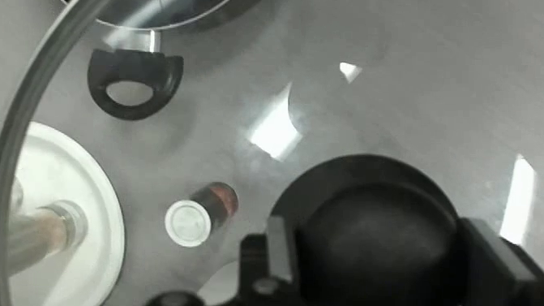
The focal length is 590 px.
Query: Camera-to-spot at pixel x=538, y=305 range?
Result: Around 4.8 in
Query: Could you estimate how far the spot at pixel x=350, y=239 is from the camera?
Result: Around 6.1 in
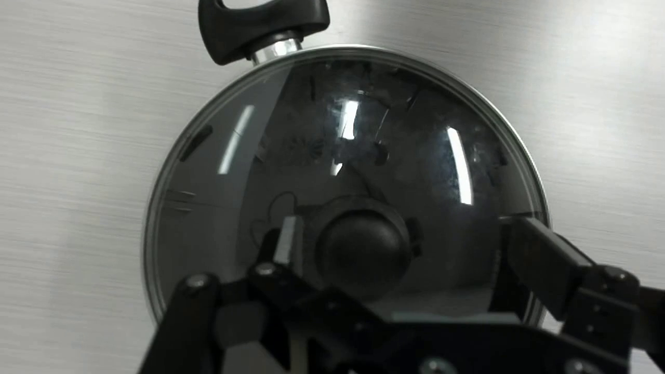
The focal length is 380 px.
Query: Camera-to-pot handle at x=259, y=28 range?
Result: Around 9.5 in
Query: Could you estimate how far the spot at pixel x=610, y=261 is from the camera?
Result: Around 14.0 in
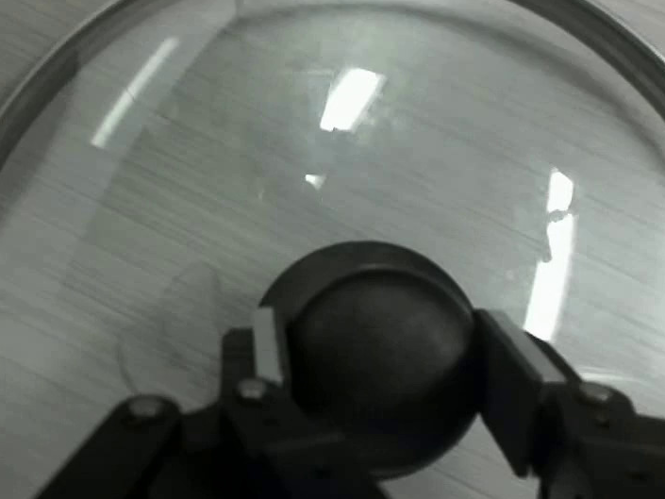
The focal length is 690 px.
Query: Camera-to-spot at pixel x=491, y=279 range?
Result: Around 8.4 in
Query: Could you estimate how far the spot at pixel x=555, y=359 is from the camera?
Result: Around 5.9 in
